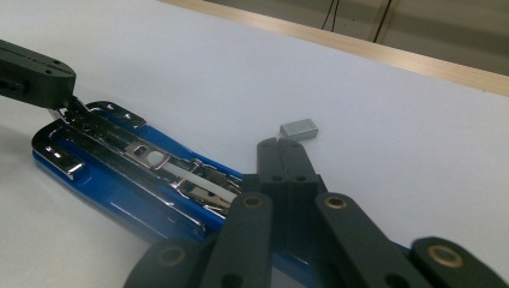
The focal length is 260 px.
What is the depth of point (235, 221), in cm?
6.2
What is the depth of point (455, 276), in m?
0.047
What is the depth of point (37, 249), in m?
0.123
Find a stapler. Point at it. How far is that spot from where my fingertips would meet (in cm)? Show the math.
Where the fingertips would meet: at (274, 158), depth ≈ 11.2 cm
Stapler: at (119, 185), depth ≈ 13.6 cm
Ahead = object depth − fingertip depth = 13.6 − 11.2 = 2.4 cm
Right of the fingertips ≈ -7.9 cm
Down from the fingertips ≈ 1.5 cm
Straight-line distance = √(ahead² + right² + down²) = √(2.4² + (-7.9)² + 1.5²) = 8.4 cm
